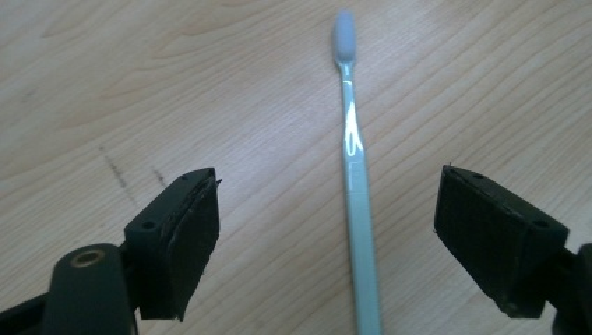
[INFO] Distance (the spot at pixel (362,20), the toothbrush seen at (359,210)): 11.3 cm.
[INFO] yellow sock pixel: Not in this picture.
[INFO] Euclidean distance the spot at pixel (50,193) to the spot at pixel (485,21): 28.1 cm.
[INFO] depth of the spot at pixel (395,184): 17.4 cm.
